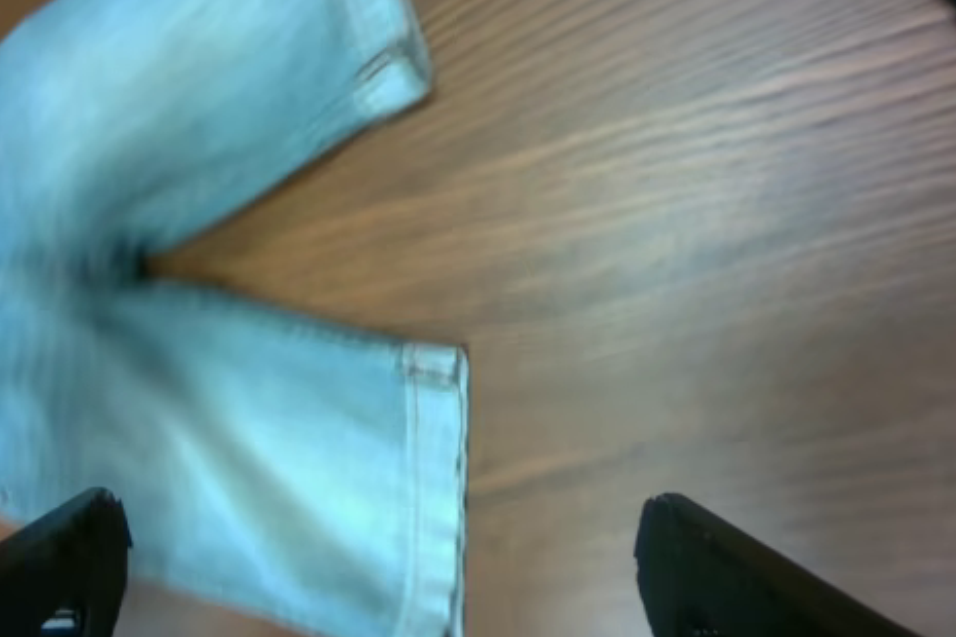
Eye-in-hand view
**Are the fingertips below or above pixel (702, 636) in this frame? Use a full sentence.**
In the frame, the fingertips are above pixel (702, 636).

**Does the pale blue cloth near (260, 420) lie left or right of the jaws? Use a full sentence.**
Relative to the gripper, the pale blue cloth near (260, 420) is on the left.

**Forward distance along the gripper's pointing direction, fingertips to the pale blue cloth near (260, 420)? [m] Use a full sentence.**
Looking down the gripper's axis, the fingertips are behind the pale blue cloth near (260, 420) by 0.303 m.

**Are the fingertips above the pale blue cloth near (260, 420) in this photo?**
No.

